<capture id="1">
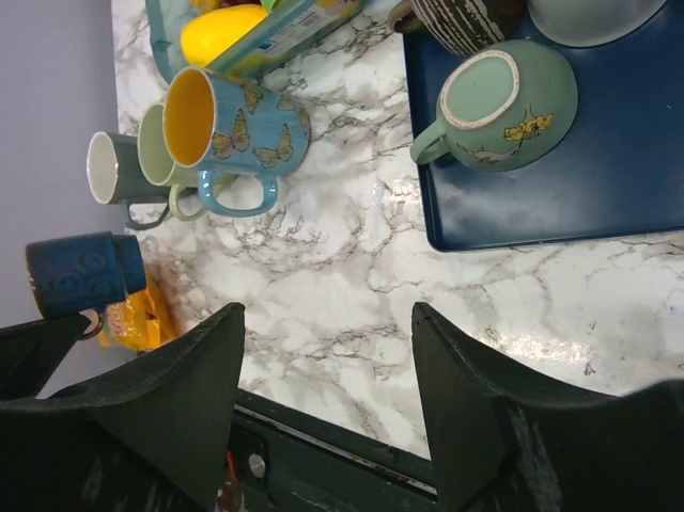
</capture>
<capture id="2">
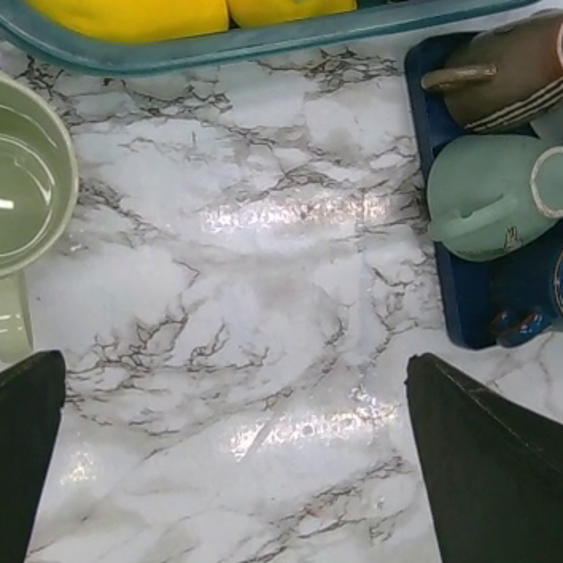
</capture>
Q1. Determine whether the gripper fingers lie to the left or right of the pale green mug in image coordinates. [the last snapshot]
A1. left

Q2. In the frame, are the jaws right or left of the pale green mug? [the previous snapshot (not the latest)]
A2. right

